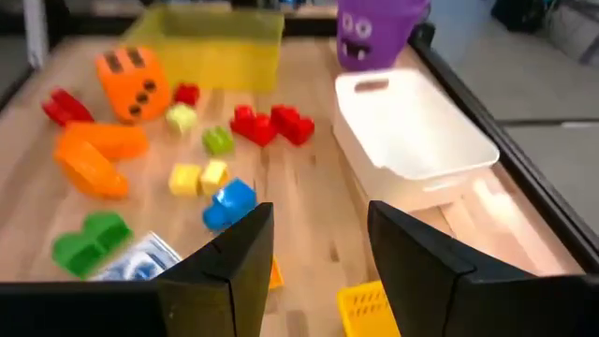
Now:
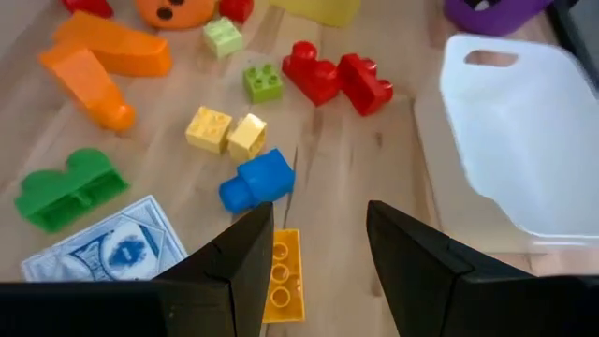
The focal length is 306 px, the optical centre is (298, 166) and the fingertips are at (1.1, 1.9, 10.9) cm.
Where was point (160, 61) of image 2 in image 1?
[140, 143]
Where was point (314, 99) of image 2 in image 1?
[259, 143]
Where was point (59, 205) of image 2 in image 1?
[83, 254]
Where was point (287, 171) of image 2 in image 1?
[250, 193]
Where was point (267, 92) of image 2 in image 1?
[222, 145]
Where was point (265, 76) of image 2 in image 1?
[219, 135]
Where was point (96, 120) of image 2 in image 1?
[99, 193]
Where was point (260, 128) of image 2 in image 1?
[223, 167]
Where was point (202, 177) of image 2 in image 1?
[187, 214]
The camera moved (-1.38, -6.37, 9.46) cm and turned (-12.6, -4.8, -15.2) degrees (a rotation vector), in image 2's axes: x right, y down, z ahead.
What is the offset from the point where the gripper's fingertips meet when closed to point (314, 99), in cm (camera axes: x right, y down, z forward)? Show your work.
Match in image 1: (259, 143)
Lens distortion: small
Corrected for the turn = (259, 143) rotated by (12.6, 4.8, 15.2) degrees = (300, 68)
Parallax in y = 68 - 99 = -31 px
Pixels from centre = 68 - 166 = -98 px
Depth = (focal length · move down - pixels from centre · move ahead) / parallax = (306 · (-6.37) - (-98) · 9.46) / (-31) = (-1949.22 - (-927.08)) / (-31) = -1022.14 / (-31) = 33.0 cm
Right of the camera = (x - centre x) · depth / focal length = (314 - 298) · 33.0 / 306 = 1.7 cm
Down from the camera = (y - centre y) · depth / focal length = (99 - 166) · 33.0 / 306 = -7.2 cm
From the fingertips = (right, down, depth) - fingertips = (1.7, -7.2, 33.0) - (1.1, 1.9, 10.9) = (0.6, -9.1, 22.1) cm
Between the fingers? no
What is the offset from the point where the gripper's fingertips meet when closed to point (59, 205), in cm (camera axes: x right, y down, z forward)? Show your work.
Match in image 1: (83, 254)
Lens distortion: small
Corrected for the turn = (83, 254) rotated by (12.6, 4.8, 15.2) degrees = (117, 131)
Parallax in y = 131 - 205 = -74 px
Pixels from centre = 131 - 166 = -35 px
Depth = (focal length · move down - pixels from centre · move ahead) / parallax = (306 · (-6.37) - (-35) · 9.46) / (-74) = (-1949.22 - (-331.1)) / (-74) = -1618.12 / (-74) = 21.9 cm
Right of the camera ≈ -17.4 cm
Down from the camera ≈ 2.9 cm
From the fingertips = (right, down, depth) - fingertips = (-17.4, 2.9, 21.9) - (1.1, 1.9, 10.9) = (-18.5, 1.0, 11.0) cm
Between the fingers? no
